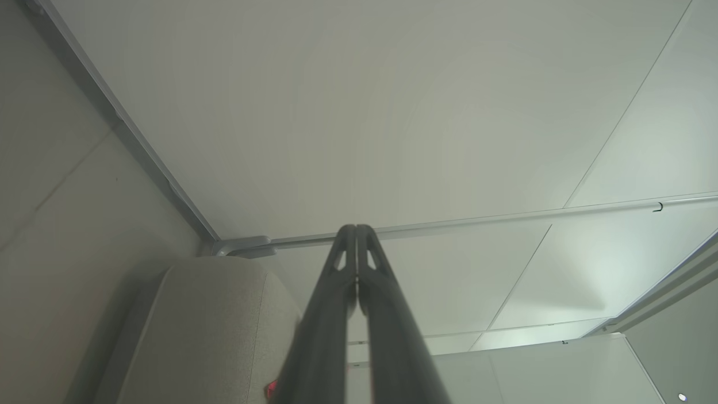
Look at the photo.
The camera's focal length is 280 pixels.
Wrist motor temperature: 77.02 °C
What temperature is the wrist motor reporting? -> 77.02 °C
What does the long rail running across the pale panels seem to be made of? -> It seems to be made of metal or hard plastic.
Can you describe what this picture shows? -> A gripper's dark, narrow fingers point into a dim space with large pale panels, long rails and a rounded beige object near the bottom.
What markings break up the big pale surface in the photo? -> Thin, straight dark lines run across it, like seams between panels.
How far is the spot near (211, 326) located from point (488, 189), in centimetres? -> About 78.3 cm.
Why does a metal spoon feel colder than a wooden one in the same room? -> Metal conducts heat away from your hand faster than wood does.
